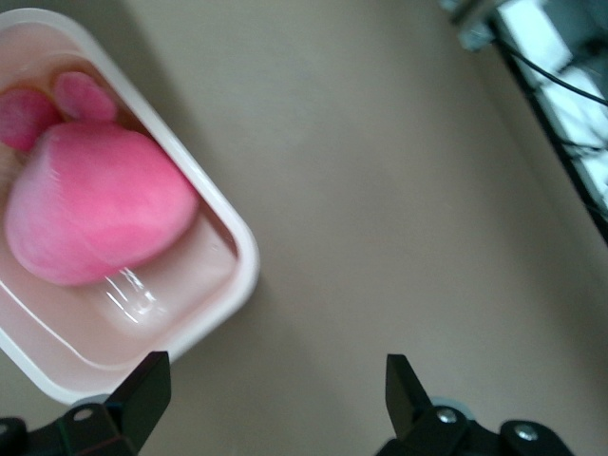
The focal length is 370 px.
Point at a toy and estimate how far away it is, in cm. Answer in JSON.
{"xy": [95, 204], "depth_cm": 32.4}
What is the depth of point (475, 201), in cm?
49.7
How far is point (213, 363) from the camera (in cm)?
47.8
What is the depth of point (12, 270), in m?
0.390
